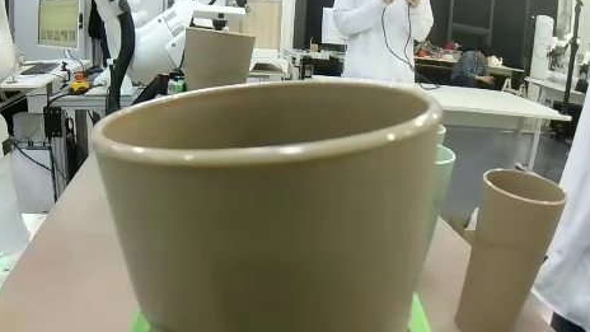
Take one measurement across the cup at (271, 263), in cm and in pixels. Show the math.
Actual span ≈ 6.0 cm
Opposite edges: (126, 263), (423, 265)
Span in the image = √((423 - 126)² + (265 - 263)²) = 297 px
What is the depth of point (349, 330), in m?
0.079
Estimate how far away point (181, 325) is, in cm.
8.3
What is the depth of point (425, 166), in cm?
7.6
